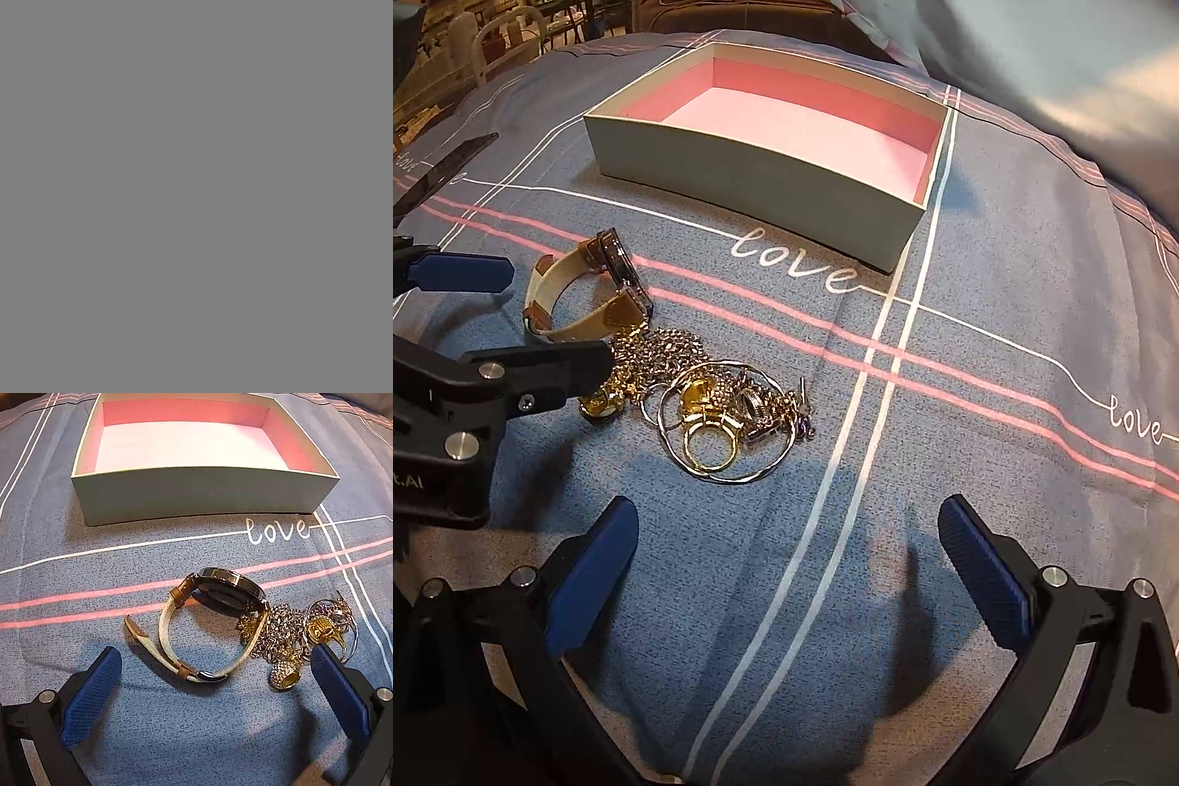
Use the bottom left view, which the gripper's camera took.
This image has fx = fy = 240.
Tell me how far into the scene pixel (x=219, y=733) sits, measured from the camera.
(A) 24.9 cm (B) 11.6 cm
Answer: B
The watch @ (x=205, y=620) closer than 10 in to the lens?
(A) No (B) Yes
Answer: B
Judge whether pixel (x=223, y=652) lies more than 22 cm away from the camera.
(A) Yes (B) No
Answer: B
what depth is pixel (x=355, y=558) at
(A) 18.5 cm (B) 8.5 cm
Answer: A
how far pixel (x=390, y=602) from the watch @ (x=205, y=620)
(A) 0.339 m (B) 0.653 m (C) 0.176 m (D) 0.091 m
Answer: C
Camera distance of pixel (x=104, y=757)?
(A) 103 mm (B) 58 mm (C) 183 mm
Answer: A
